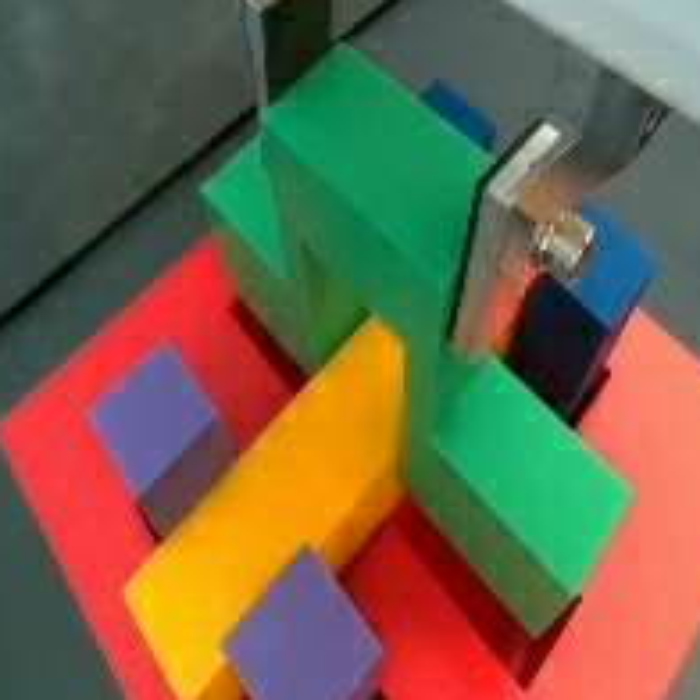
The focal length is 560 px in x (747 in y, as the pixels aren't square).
**Question:** What distance is point (5, 694) from the camera at? Tell me briefly.
**Answer:** About 23.7 centimetres.

**Question:** What distance is point (119, 337) from the camera at? Tell me briefly.
**Answer:** About 24.6 centimetres.

**Question:** What distance is point (566, 433) from the camera at? Tell me briefly.
**Answer:** About 17.2 centimetres.

**Question:** What distance is point (294, 51) from the camera at? Tell me briefly.
**Answer:** About 15.1 centimetres.

**Question:** What distance is point (5, 151) from the camera at? Tell me briefly.
**Answer:** About 30.5 centimetres.

